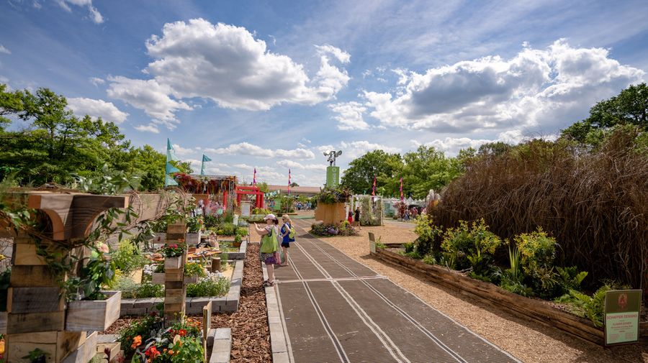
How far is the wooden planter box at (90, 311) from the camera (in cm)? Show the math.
Edges: (67, 311), (120, 311)
Actual size ≈ 34.6 cm
Size in pixels = 120 - 67 = 53 px
Focal length ≈ 310 px
Depth = focal length · actual size / size in pixels = 310 · 34.6 / 53 = 202.4 cm
